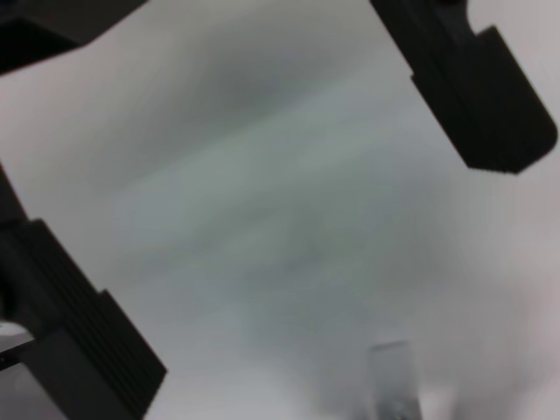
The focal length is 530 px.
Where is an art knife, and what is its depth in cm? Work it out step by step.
Position in the image: (390, 381)
Endpoints: (372, 384), (417, 379)
Size in the image = √((417 − 372)² + (384 − 379)²) = 45 px
Physical size ≈ 1.5 cm
Distance from the camera = focal length × physical size ÷ size in the image = 530 × 1.5 ÷ 45 = 17.7 cm
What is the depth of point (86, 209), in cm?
21.1
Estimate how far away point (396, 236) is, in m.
0.189
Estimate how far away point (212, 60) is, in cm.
20.4
